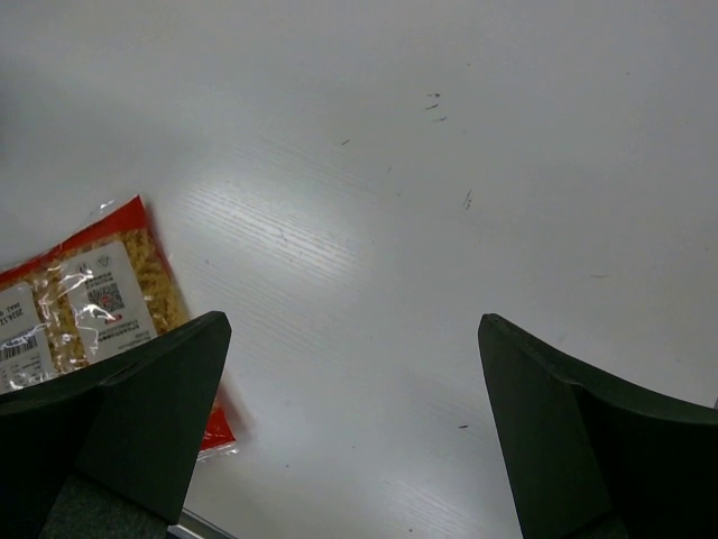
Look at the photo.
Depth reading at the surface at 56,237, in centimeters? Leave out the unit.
40.5
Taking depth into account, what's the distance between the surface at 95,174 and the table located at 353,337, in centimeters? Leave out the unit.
28.6
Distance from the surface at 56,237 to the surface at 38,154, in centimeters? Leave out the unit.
8.6
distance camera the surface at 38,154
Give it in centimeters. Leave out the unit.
41.7
